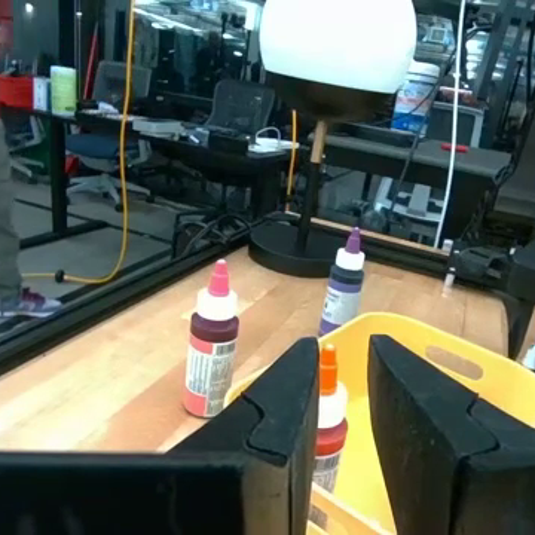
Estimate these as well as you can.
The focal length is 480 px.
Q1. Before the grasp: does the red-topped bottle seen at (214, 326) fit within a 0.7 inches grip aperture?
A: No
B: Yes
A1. A

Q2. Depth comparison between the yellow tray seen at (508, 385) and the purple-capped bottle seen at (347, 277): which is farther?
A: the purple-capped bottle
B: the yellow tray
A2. A

